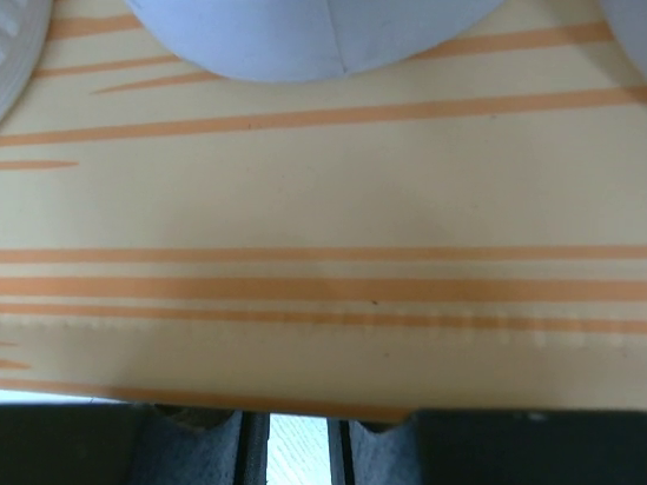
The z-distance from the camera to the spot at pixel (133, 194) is 6.9 cm.
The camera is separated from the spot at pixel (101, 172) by 7.0 cm.
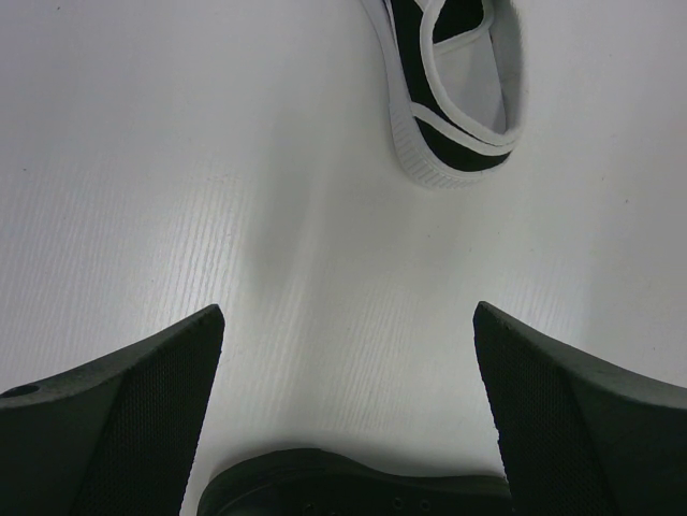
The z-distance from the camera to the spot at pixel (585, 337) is 34.2 cm.
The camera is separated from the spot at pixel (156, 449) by 9.8 cm.
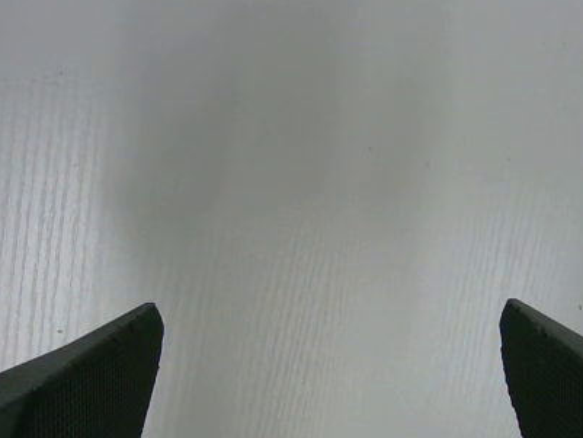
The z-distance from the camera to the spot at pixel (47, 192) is 26.5 cm.
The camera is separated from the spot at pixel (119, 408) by 12.1 cm.
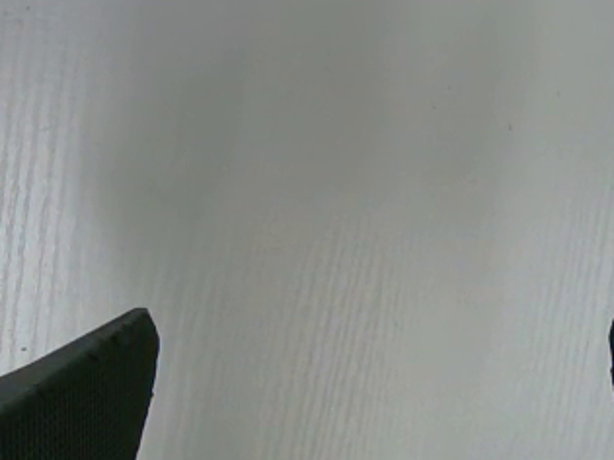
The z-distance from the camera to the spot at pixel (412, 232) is 30.6 cm.
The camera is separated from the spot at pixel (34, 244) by 27.7 cm.
